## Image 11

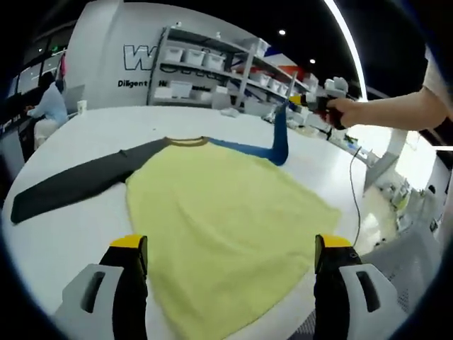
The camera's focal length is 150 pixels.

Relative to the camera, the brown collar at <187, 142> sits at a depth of 414mm.
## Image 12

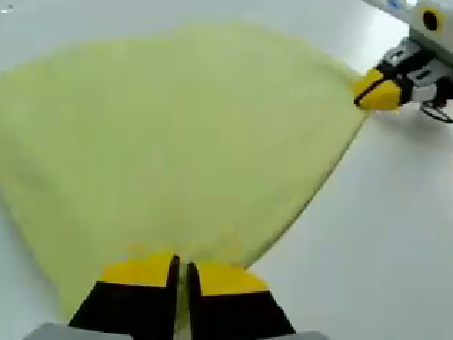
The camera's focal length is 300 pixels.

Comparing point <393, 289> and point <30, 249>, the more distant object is point <393, 289>.
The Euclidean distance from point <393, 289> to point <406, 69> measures 265mm.
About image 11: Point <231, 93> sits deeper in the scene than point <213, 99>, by 512mm.
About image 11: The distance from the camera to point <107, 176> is 199mm.
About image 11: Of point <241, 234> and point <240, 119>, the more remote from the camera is point <240, 119>.
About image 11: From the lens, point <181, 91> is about 2057mm away.
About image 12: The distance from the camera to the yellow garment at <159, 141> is 179mm.
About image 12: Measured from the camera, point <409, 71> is 304mm away.
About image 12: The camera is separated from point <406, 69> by 302mm.
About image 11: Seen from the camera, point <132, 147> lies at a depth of 316mm.
